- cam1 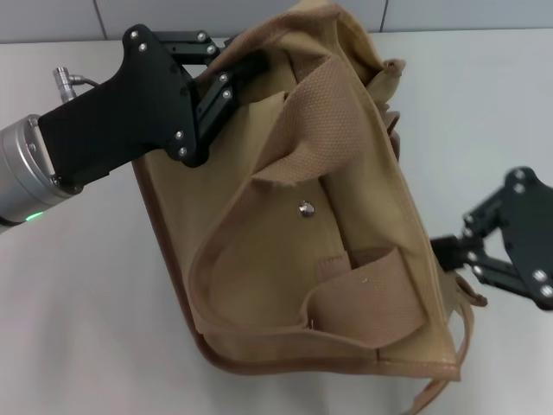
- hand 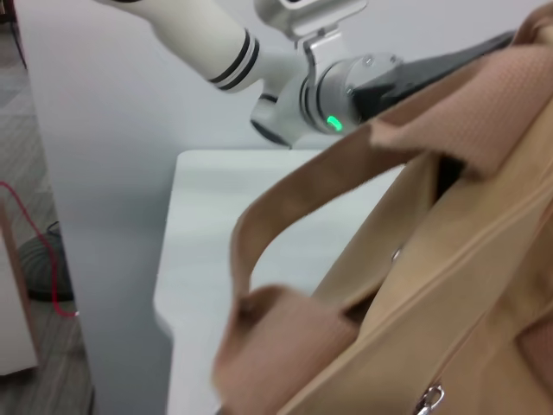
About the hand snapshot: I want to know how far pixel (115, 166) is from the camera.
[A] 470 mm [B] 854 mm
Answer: B
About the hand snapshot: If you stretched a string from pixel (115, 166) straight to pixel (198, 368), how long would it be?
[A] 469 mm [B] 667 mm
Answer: A
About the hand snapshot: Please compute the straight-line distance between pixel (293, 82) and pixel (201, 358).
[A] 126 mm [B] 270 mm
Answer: B
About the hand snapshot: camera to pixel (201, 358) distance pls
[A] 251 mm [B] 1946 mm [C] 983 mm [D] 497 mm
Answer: D
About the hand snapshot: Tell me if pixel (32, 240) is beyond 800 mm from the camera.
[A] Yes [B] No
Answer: A
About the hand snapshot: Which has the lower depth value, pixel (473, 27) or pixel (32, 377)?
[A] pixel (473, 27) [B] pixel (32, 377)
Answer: A
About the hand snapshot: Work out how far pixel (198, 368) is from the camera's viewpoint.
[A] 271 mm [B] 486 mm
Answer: B
